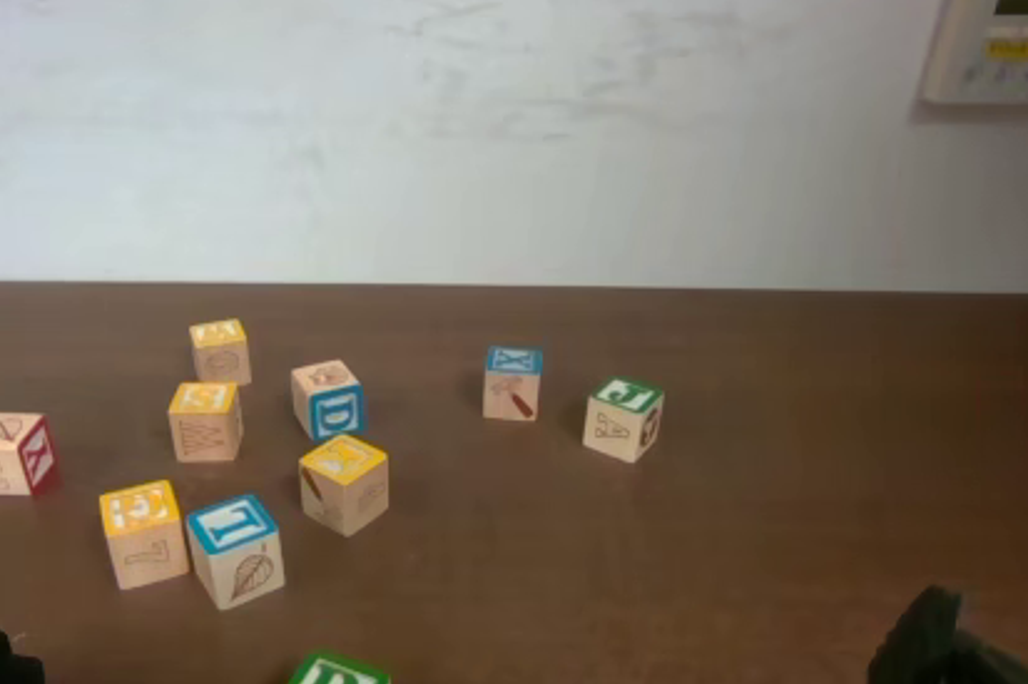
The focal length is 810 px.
A grasp on the cube at 342,471 requires a jaw opening of about 3.9 cm.
The camera sees the cube at 342,471 at a depth of 36.4 cm.
